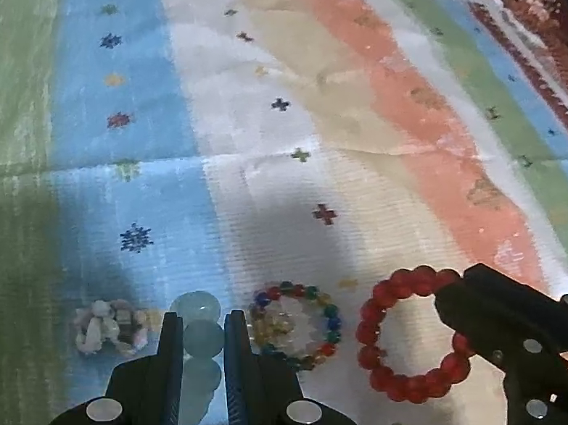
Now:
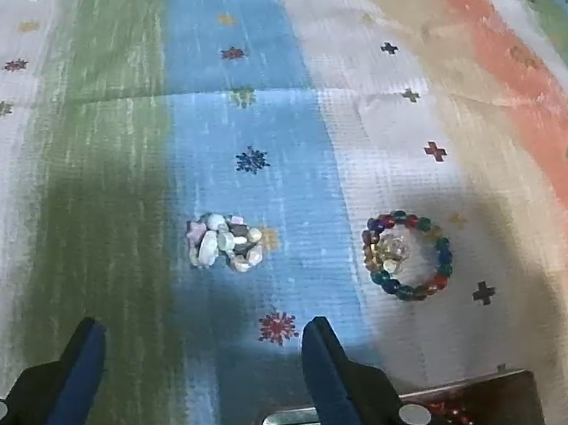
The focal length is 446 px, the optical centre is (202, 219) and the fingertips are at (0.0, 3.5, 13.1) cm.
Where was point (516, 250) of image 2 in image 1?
[410, 308]
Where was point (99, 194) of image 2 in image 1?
out of view
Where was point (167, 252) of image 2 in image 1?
[56, 340]
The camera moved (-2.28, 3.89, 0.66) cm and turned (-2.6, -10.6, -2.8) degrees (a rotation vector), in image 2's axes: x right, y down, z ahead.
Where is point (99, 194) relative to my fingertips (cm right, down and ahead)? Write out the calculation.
In image 1: out of view, so can't triangulate
Estimated depth ≈ 28.1 cm
Right of the camera = (x - centre x) * depth / focal length = (99 - 202) * 28.1 / 446 = -6.5 cm
Down from the camera = (y - centre y) * depth / focal length = (194 - 219) * 28.1 / 446 = -1.6 cm
Offset = (right, down, depth) - fingertips = (-6.5, -1.6, 28.1) - (0.0, 3.5, 13.1) = (-6.5, -5.1, 15.0) cm
Between the fingers? no
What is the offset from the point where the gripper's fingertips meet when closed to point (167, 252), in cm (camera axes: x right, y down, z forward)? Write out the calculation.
In image 1: (56, 340)
Lens distortion: too large to triangulate
Estimated depth ≈ 26.3 cm
Right of the camera = (x - centre x) * depth / focal length = (167 - 202) * 26.3 / 446 = -2.1 cm
Down from the camera = (y - centre y) * depth / focal length = (252 - 219) * 26.3 / 446 = 1.9 cm
Offset = (right, down, depth) - fingertips = (-2.1, 1.9, 26.3) - (0.0, 3.5, 13.1) = (-2.1, -1.6, 13.2) cm
Between the fingers? no
